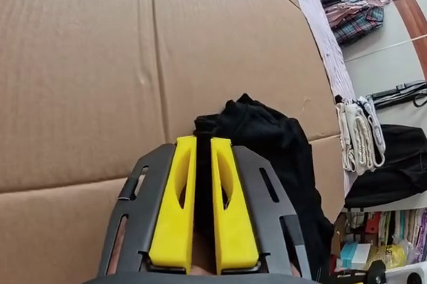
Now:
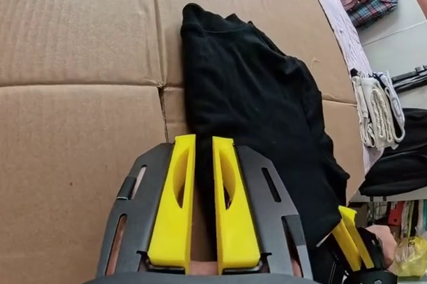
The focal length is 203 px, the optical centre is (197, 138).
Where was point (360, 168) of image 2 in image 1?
[341, 194]
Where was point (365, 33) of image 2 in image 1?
[348, 50]
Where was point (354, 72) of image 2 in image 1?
[338, 99]
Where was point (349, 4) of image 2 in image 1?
[334, 21]
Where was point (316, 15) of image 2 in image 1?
[307, 46]
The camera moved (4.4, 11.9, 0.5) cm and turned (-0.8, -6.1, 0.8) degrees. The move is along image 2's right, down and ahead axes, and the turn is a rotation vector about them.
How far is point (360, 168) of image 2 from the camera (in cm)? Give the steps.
Match in image 1: (341, 194)
Lens distortion: too large to triangulate
Depth by eye ≈ 74.6 cm
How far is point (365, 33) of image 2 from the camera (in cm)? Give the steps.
Match in image 1: (348, 50)
Lens distortion: too large to triangulate
Depth by eye ≈ 193.4 cm
